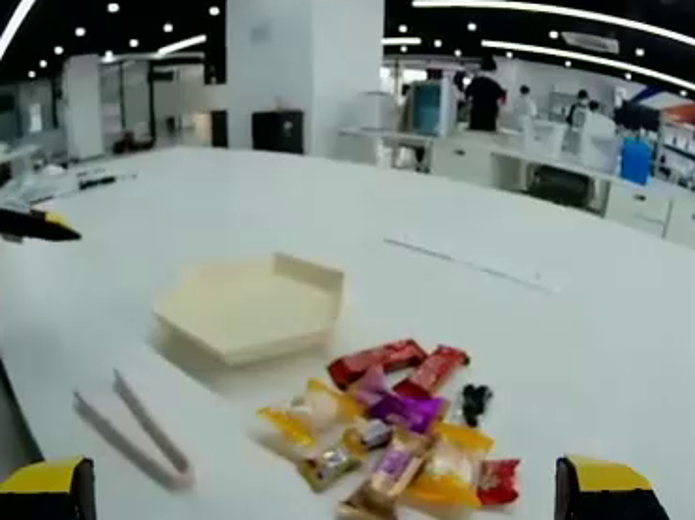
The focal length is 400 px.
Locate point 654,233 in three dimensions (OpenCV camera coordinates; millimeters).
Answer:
(1786, -191, 1809)

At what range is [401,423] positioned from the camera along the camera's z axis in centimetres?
28.4

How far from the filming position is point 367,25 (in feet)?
10.694

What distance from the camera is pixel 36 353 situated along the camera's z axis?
0.335m

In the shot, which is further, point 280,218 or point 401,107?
point 401,107

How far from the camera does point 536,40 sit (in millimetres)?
5288

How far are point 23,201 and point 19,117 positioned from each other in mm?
5412

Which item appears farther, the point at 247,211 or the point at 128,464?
the point at 247,211

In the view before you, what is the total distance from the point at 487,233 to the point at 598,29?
6.107 meters

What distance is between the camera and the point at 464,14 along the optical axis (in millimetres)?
5140

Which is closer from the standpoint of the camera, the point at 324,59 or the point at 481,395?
the point at 481,395

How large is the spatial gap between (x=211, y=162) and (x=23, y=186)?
2.500 ft

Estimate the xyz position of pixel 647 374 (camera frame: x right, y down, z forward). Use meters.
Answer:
(0.344, 0.121, 0.346)

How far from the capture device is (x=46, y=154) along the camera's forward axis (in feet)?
14.743

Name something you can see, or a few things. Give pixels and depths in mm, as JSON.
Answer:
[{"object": "sweets", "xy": [391, 434], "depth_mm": 273}]

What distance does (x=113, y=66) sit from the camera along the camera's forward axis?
4889 millimetres

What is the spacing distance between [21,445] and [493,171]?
268.9 centimetres

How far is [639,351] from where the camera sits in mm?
388
